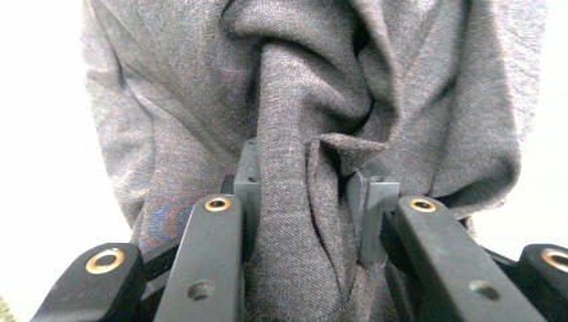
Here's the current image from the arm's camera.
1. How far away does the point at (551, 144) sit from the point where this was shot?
19.7 centimeters
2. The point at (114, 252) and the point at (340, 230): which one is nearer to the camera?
the point at (114, 252)
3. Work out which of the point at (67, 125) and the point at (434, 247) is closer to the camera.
the point at (434, 247)
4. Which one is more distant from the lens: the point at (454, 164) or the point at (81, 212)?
the point at (81, 212)
